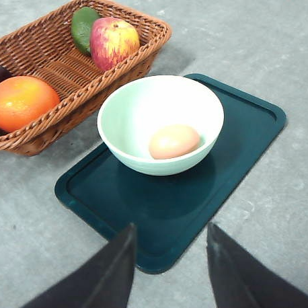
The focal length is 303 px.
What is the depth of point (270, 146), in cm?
36.8
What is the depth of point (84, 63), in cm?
47.9
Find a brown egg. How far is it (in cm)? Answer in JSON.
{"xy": [175, 141], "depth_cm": 32.1}
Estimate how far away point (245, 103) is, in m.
0.41
